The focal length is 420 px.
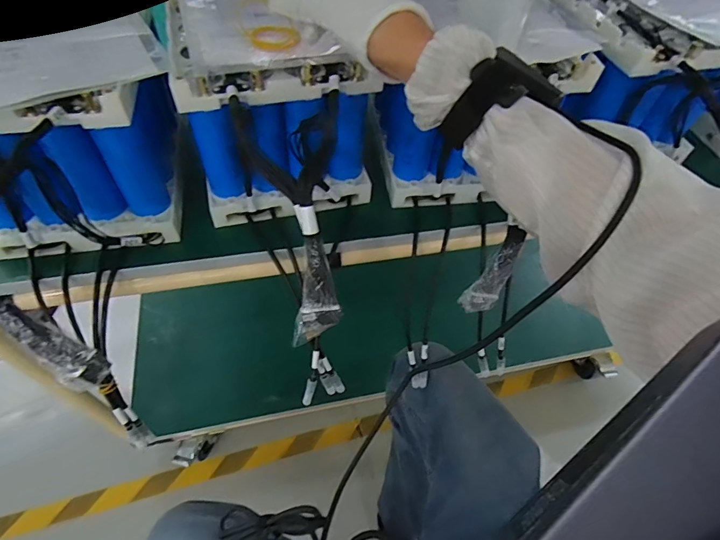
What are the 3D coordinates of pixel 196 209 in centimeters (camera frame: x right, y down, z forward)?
(-17.7, -6.5, 45.9)

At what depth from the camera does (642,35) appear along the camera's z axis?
0.44m

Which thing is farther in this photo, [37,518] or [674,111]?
[37,518]

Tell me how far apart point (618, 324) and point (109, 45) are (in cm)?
43.1

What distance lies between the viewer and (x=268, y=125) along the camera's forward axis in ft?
1.28

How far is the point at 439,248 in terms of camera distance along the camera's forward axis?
47.7cm

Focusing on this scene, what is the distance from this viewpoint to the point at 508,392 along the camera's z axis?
1.07 m

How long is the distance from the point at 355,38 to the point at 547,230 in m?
0.18

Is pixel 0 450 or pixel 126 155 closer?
pixel 126 155

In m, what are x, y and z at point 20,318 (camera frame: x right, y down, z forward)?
(-0.218, 0.031, 0.273)

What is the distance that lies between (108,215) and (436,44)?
1.124ft

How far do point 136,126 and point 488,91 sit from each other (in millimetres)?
293

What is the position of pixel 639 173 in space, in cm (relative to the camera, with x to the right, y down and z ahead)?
(17.0, -5.9, 25.8)

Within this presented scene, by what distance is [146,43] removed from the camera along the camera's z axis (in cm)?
35.2

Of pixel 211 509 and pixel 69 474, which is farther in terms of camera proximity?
pixel 69 474

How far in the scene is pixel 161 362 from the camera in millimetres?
892

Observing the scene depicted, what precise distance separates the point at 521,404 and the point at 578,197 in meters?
0.93

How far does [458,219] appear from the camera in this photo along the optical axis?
48.7 cm

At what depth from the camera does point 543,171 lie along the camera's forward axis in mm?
259

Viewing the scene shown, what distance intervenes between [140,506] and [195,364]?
0.899 ft

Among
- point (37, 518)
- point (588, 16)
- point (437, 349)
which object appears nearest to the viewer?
point (588, 16)

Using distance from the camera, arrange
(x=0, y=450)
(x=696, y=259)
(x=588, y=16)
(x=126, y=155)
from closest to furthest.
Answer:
(x=696, y=259) < (x=126, y=155) < (x=588, y=16) < (x=0, y=450)

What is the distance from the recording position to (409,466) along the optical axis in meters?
0.60
